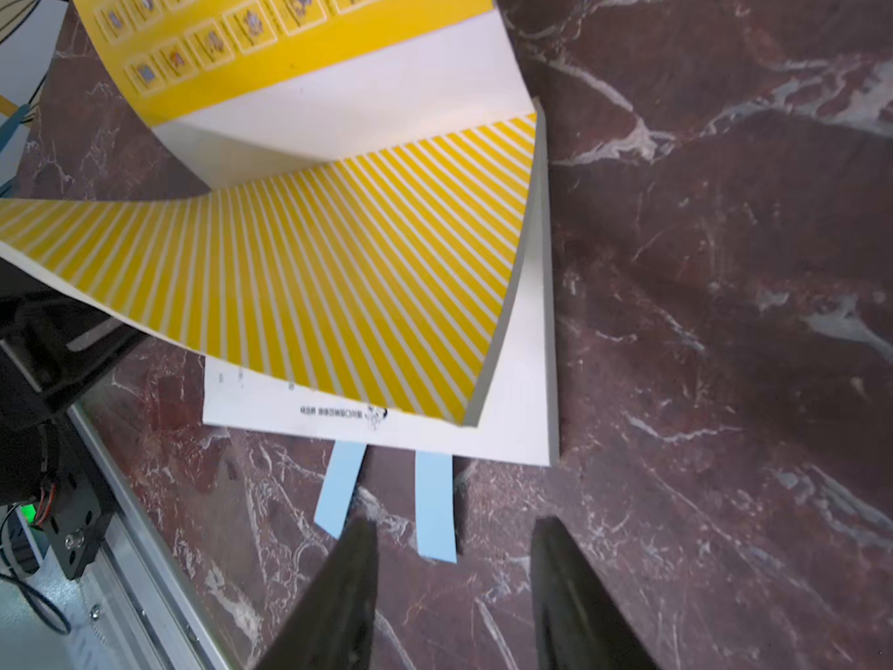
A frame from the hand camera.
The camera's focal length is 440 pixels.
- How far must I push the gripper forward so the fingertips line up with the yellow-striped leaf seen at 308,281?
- 8.8 centimeters.
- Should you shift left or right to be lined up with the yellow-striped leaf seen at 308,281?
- Left.
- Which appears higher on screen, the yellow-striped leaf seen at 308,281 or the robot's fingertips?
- The yellow-striped leaf seen at 308,281.
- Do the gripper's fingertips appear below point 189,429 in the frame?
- Yes.
